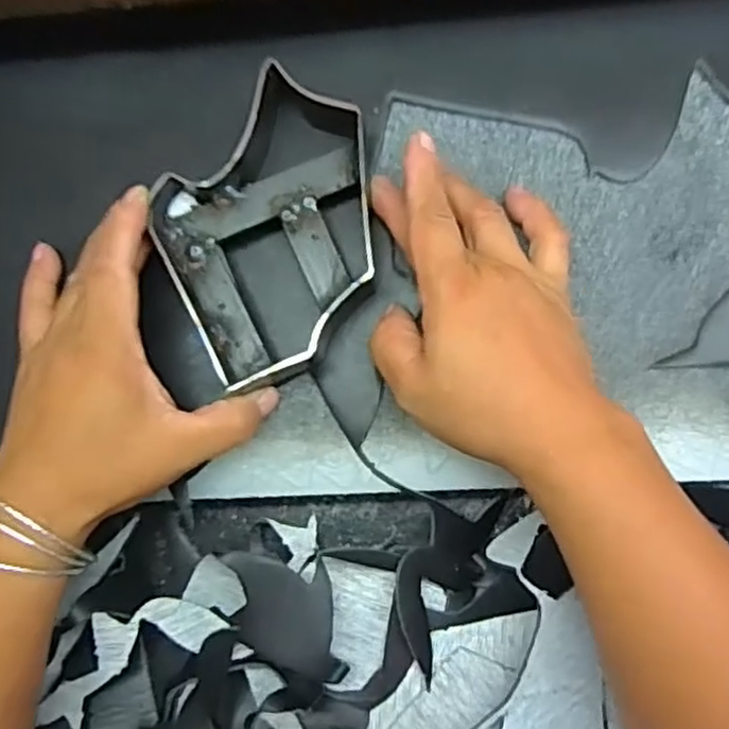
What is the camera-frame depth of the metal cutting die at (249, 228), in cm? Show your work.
Edges: (266, 61), (266, 384)
Physical size parallel to the image plane ≈ 15.6 cm
Size in pixels = 384 − 61 = 323 px
Focal length ≈ 740 px
Distance from the camera = focal length × physical size / size in pixels = 740 × 15.6 / 323 = 35.7 cm
